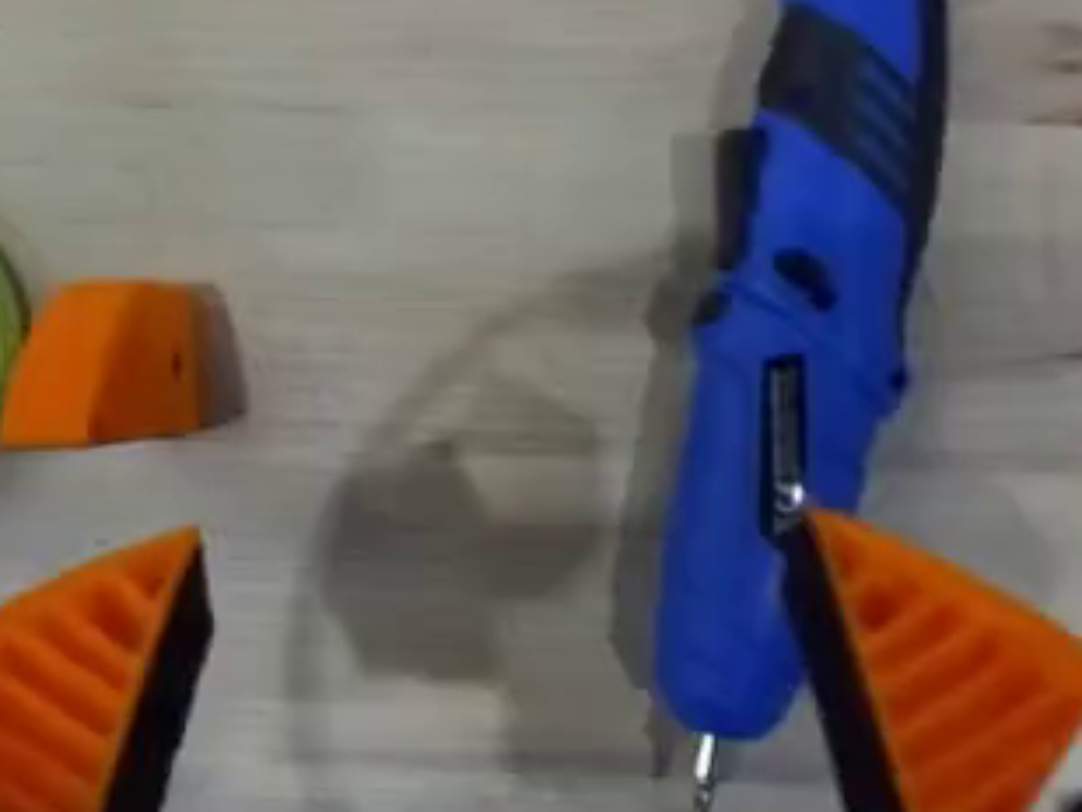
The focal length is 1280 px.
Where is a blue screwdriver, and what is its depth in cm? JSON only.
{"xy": [828, 173], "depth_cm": 30.4}
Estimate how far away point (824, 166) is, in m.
0.304
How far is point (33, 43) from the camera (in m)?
0.352
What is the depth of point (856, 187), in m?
0.304
